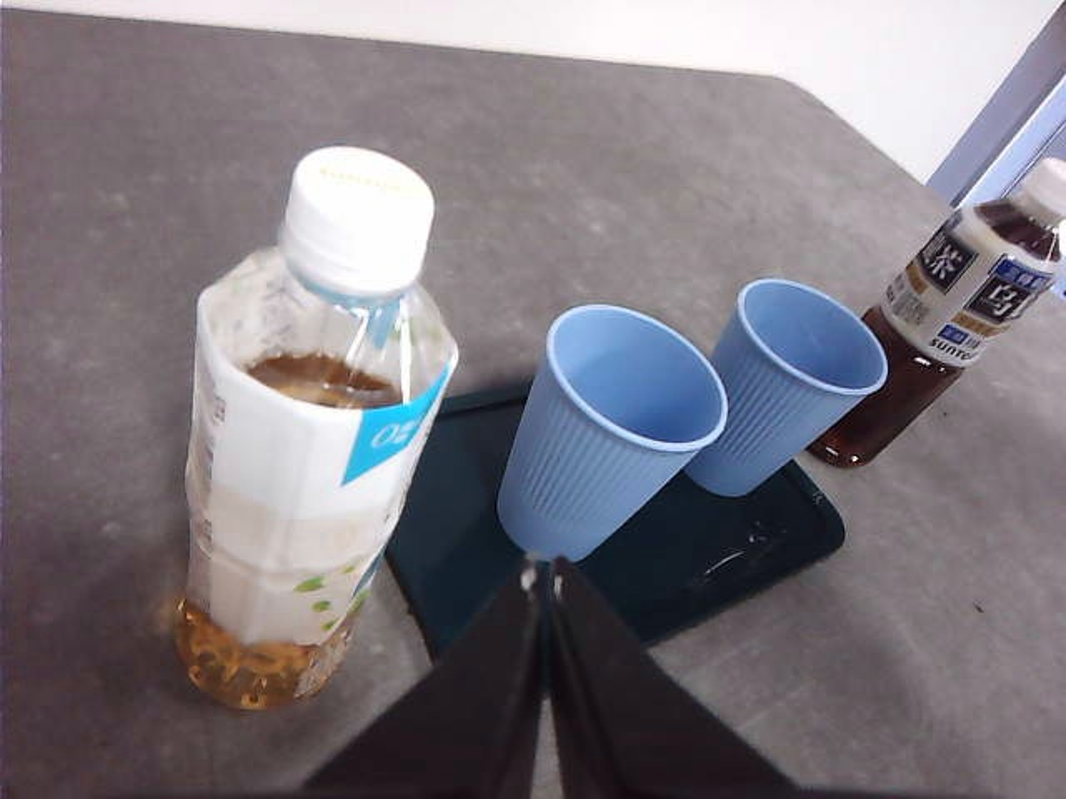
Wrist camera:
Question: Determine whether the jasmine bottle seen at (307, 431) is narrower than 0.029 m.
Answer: no

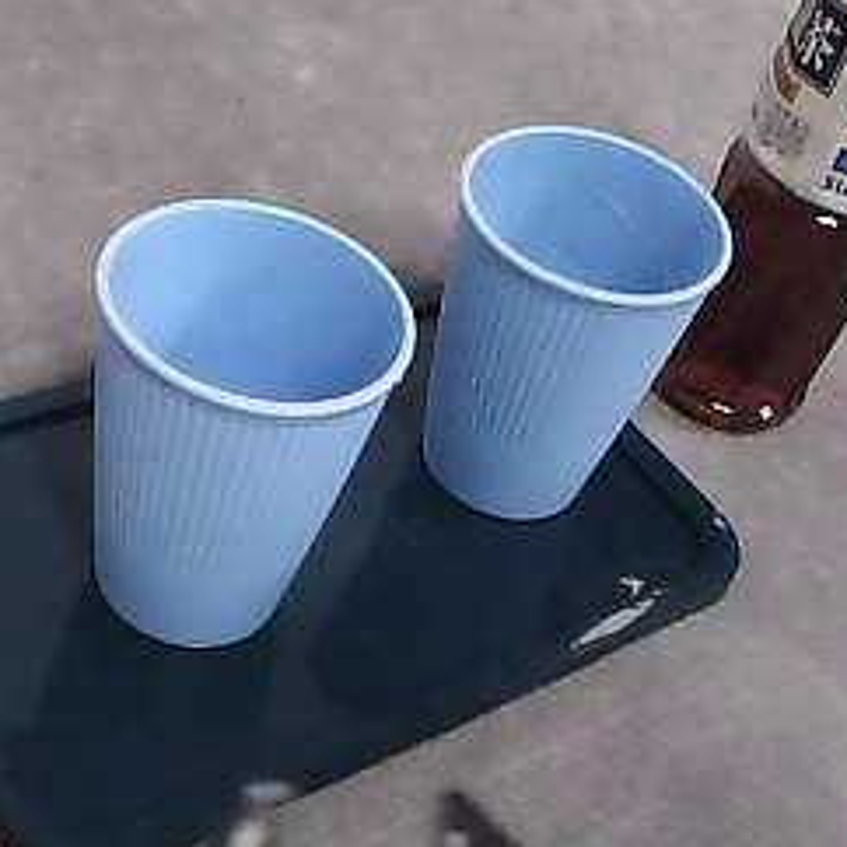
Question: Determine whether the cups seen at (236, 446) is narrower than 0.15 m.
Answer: yes

